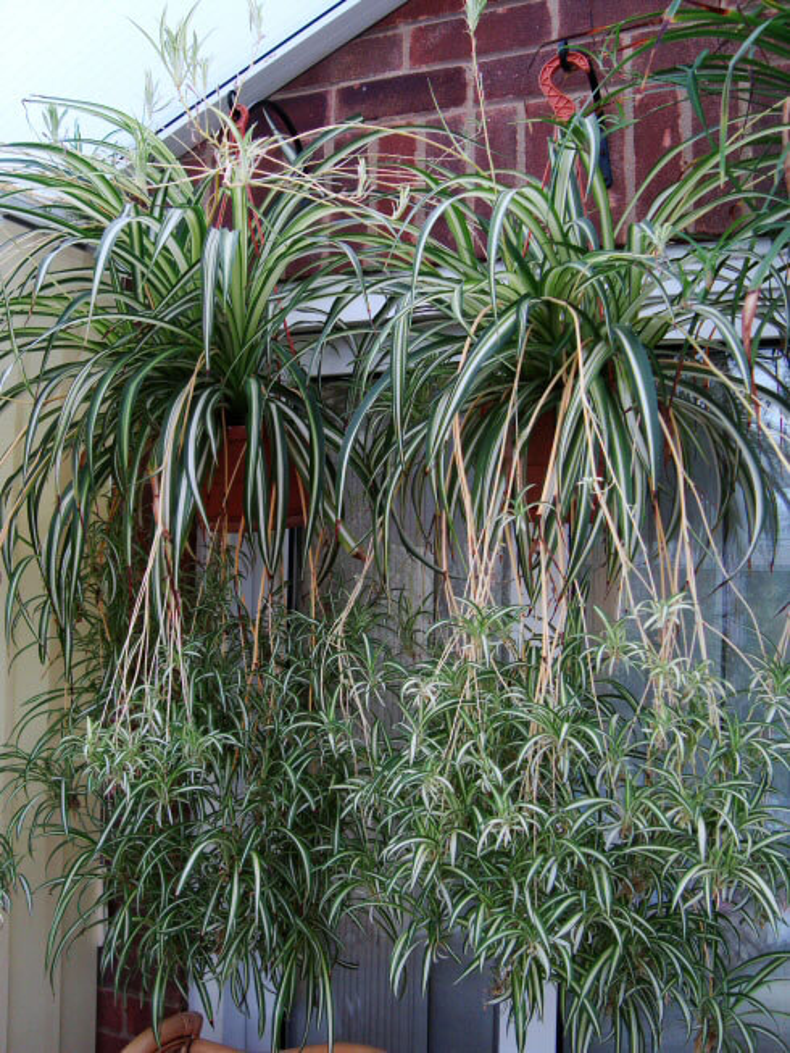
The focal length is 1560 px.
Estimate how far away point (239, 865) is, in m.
2.198
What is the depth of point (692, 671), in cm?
199.9
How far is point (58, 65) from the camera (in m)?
2.461
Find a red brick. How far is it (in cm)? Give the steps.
Pixel: (405, 94)
Edges: (337, 105), (465, 86)
Apparent span = sqrt((465 - 337)^2 + (105 - 86)^2) = 129 px
Actual span: about 21.5 cm
Depth = focal length * actual span / apparent span = 1560 * 21.5 / 129 = 260.0 cm
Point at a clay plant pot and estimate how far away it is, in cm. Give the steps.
Pixel: (232, 484)
Edges: (216, 465), (299, 526)
Apparent span = sqrt((299 - 216)^2 + (526 - 465)^2) = 103 px
Actual span: about 15.0 cm
Depth = focal length * actual span / apparent span = 1560 * 15.0 / 103 = 227.2 cm
